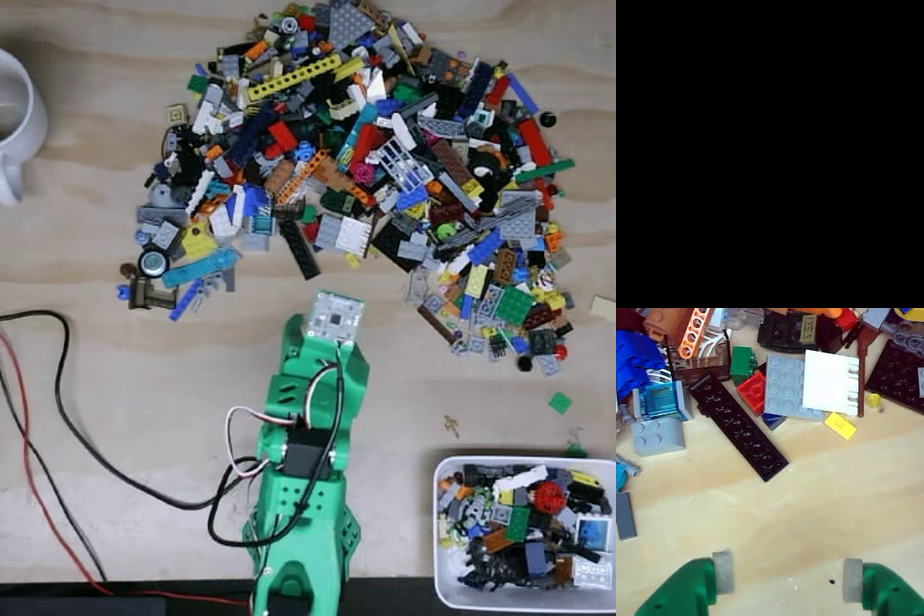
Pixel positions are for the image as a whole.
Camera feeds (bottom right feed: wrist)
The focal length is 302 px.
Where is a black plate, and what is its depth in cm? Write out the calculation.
Position in the image: (739, 427)
Edges: (725, 436), (749, 416)
Apparent size = √((749 - 725)² + (436 - 416)²) = 31 px
Physical size ≈ 2.0 cm
Distance from the camera = focal length · physical size / apparent size = 302 · 2.0 / 31 = 19.5 cm
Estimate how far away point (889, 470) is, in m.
0.200
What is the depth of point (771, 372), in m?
0.198
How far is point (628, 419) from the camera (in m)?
0.197
